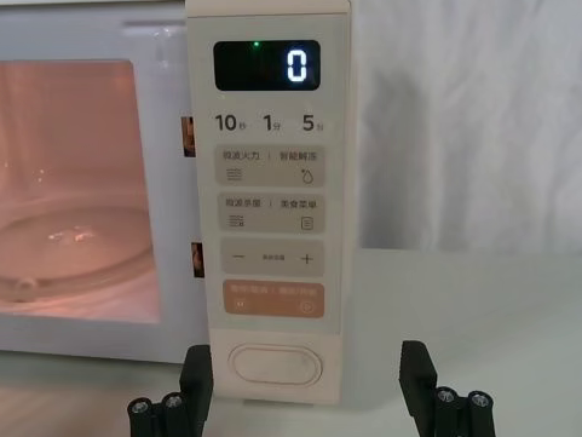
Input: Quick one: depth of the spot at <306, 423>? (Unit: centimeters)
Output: 31.2 centimeters.
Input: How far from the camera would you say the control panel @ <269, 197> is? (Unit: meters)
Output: 0.259 meters.
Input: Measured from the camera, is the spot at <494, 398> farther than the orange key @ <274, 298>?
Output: Yes.
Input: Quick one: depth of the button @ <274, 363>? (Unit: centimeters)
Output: 29.9 centimeters.
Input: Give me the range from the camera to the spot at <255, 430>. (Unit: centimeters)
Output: 30.5 centimeters.
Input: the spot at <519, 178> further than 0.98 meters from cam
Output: No.
